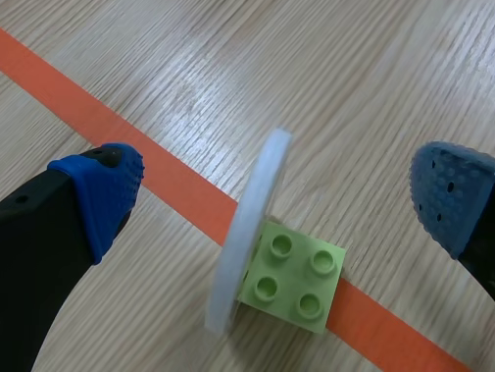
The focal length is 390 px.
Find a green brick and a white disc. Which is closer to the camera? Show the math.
Green brick: pixel (294, 269), depth ≈ 14.8 cm
White disc: pixel (246, 224), depth ≈ 10.4 cm
Depths: 10.4 < 14.8
Closer: white disc
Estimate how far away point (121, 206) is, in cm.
10.8
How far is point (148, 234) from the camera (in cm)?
18.0
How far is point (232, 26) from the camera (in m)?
0.222
